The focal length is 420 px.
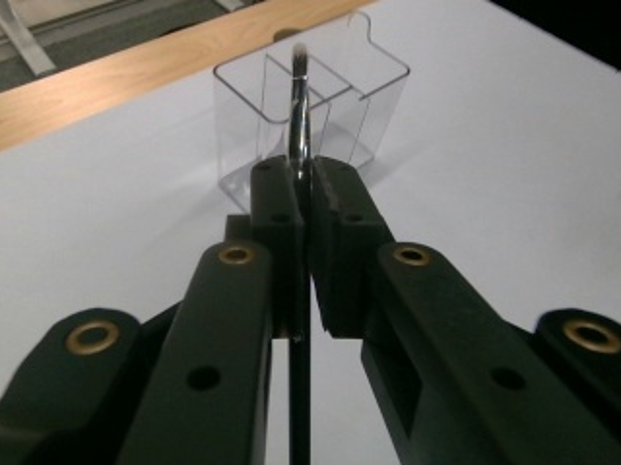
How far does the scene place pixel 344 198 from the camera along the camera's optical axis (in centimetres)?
9.7

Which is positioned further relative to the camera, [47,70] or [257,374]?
[47,70]

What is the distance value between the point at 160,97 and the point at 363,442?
320 mm

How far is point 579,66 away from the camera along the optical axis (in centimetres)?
50.5

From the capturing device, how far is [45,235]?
27.6cm

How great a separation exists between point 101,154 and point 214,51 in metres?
0.199

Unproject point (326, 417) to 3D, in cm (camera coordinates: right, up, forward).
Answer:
(0.9, -10.6, 24.2)

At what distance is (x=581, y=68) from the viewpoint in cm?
50.4

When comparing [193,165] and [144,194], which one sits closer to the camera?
[144,194]

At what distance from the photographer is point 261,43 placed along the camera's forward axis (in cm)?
47.6

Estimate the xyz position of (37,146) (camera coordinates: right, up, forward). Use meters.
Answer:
(-0.218, 0.069, 0.318)

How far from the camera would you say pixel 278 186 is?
0.103 meters

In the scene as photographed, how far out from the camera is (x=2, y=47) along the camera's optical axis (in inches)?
51.74

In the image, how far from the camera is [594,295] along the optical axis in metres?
0.321

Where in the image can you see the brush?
(297, 117)

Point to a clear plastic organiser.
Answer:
(356, 107)

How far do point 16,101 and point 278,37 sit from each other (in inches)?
11.14

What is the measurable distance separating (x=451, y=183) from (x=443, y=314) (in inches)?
12.55
